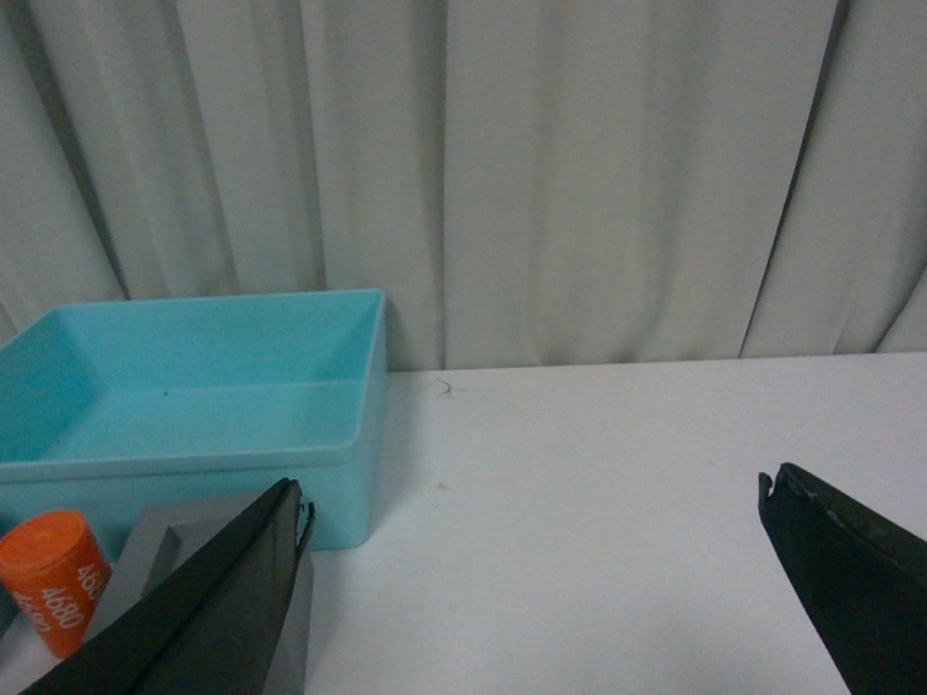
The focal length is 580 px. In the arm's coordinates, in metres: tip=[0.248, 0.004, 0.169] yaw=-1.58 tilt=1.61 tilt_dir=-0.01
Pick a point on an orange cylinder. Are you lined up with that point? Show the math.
Orange cylinder: at (55, 572)
Spot straight below the gripper: below the image
Error right in the image ≈ -0.239 m
Error up in the image ≈ 0.143 m
Image right, in the arm's axes = (cos(yaw), sin(yaw)) = (cos(-1.58), sin(-1.58)) = (-0.009, -1.000)
Image up, in the arm's axes = (-sin(yaw), cos(yaw)) = (1.000, -0.009)
Move = error right × image right + error up × image up = -0.239 × (-0.009, -1.000) + 0.143 × (1.000, -0.009) = (0.145, 0.238) m
New position = tip + move = (0.248, 0.004) + (0.145, 0.238) = (0.393, 0.242) m
Distance to move = √(0.145² + 0.238²) = 0.279 m
Lined up (within 0.02 m)? 0.279 ≥ 0.02, so no
